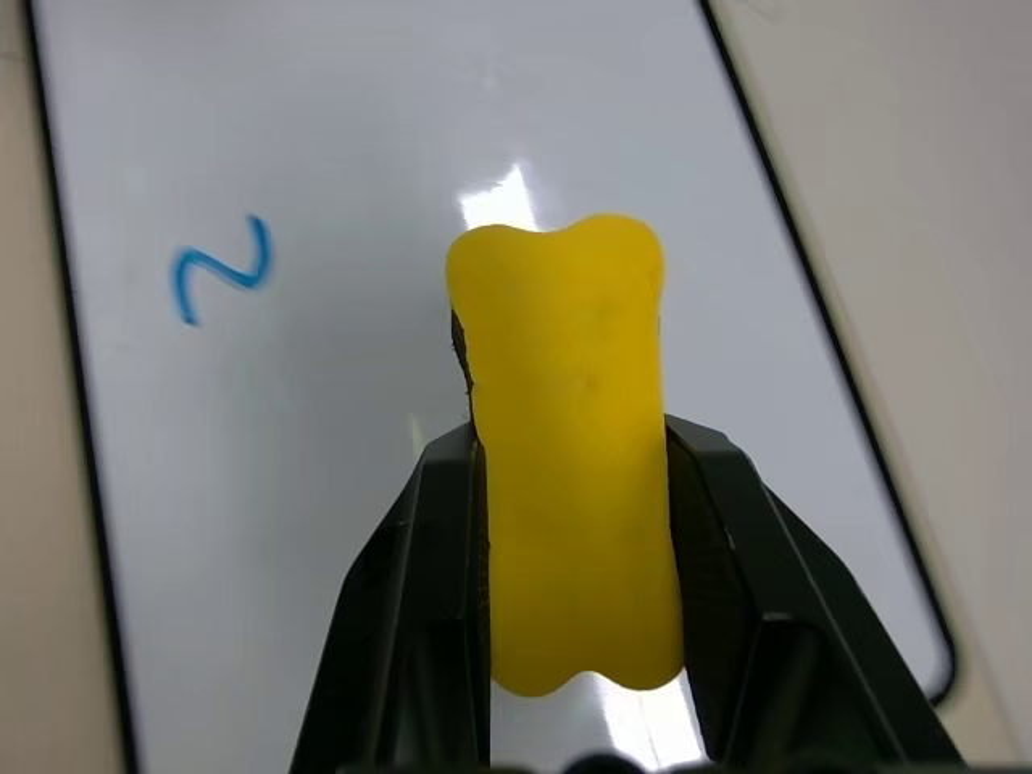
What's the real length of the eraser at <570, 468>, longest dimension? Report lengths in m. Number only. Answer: 0.061
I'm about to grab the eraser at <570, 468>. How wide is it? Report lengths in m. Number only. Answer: 0.024
